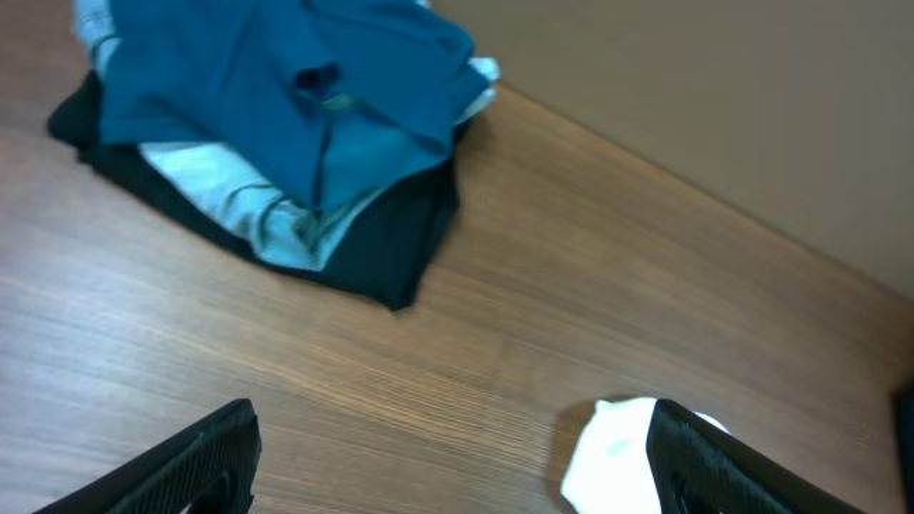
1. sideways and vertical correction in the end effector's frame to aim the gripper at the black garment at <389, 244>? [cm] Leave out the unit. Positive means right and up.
(-5.5, -8.1)
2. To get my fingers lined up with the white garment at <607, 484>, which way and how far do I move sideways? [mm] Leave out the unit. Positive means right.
126
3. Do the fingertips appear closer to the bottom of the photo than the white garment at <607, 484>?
no
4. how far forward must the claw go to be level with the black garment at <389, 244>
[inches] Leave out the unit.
10.5
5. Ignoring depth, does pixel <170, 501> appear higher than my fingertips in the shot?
no
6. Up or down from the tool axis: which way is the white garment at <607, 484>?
down
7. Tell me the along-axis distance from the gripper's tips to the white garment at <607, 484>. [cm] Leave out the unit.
19.4
